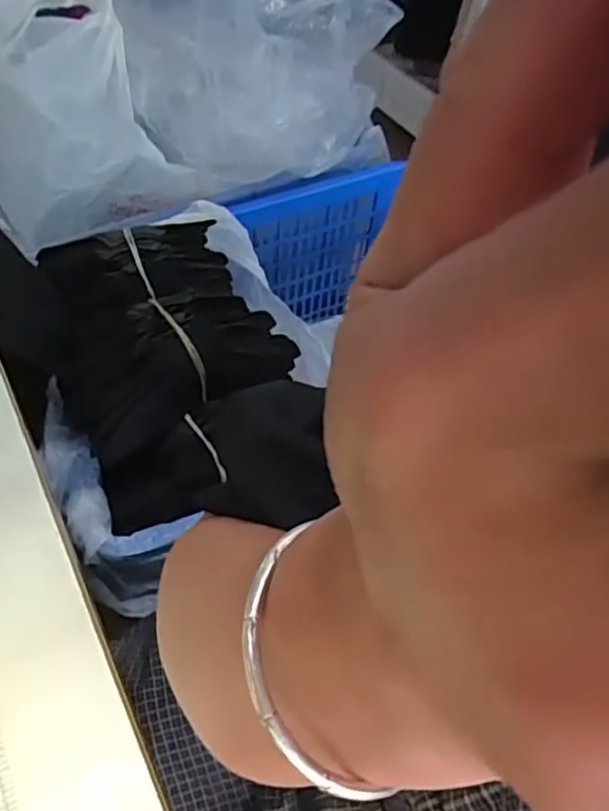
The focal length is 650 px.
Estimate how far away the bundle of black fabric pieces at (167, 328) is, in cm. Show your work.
Edges: (71, 420), (273, 318)
Actual size ≈ 23.0 cm
Apparent size = √((273 − 71)² + (420 − 318)²) = 226 px
Depth = focal length × actual size / apparent size = 650 × 23.0 / 226 = 66.2 cm
